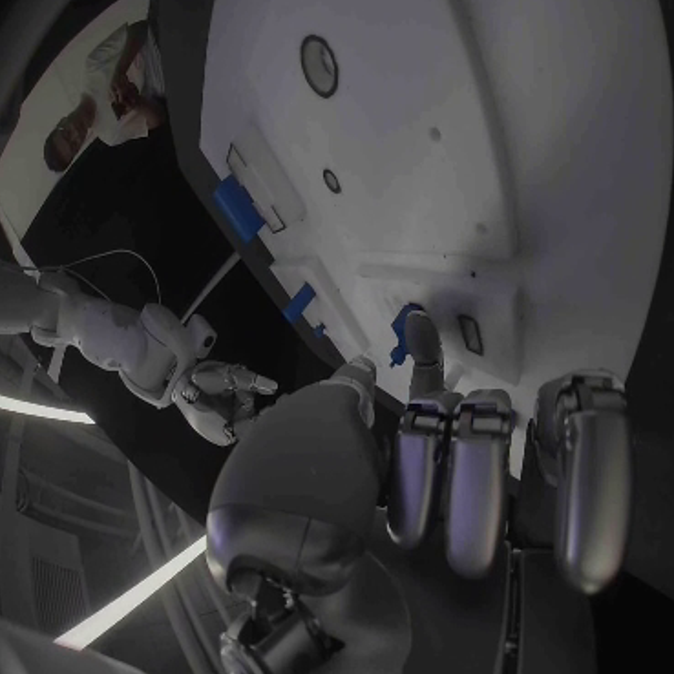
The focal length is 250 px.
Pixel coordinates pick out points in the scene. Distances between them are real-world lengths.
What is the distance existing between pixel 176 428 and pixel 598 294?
1.381 metres

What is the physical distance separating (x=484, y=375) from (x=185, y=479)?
1386 mm

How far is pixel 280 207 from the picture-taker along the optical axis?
0.592ft

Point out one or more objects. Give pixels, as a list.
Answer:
- small blue peg (402, 333)

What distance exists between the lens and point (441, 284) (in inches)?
4.62

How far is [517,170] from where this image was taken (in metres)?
0.061

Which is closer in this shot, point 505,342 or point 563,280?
point 563,280

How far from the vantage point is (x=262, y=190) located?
7.06 inches

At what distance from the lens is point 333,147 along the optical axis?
0.111 m

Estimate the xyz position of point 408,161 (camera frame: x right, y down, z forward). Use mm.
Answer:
(25, -55, 85)

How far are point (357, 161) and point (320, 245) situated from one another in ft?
0.368

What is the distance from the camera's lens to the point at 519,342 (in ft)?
0.328

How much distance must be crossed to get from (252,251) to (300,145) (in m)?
0.374

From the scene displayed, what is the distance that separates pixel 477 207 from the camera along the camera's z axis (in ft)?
0.243

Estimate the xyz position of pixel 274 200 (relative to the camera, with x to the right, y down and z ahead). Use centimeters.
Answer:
(-4.9, -8.3, 17.8)

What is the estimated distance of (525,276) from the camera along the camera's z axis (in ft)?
0.269

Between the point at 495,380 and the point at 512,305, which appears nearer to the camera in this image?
the point at 512,305

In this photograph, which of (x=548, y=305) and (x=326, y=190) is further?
(x=326, y=190)
